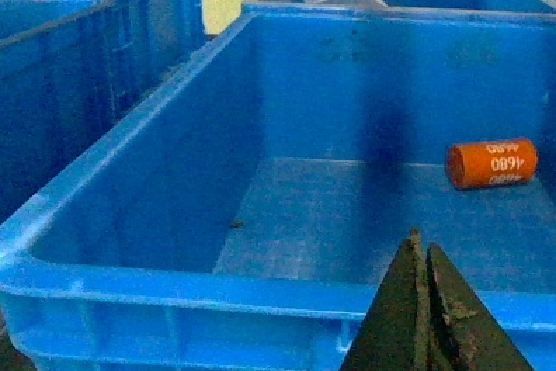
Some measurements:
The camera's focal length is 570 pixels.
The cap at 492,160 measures 0.044 metres across.
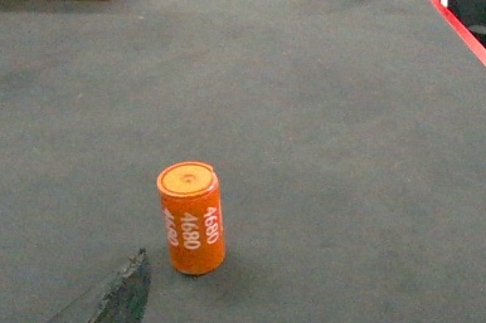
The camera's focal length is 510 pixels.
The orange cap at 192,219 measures 0.042 metres across.
